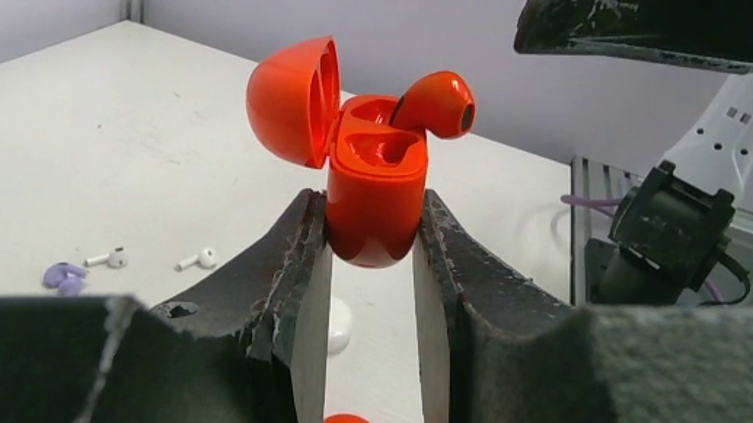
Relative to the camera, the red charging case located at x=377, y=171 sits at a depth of 0.111 meters.
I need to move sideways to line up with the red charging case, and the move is 0.001 meters to the right.
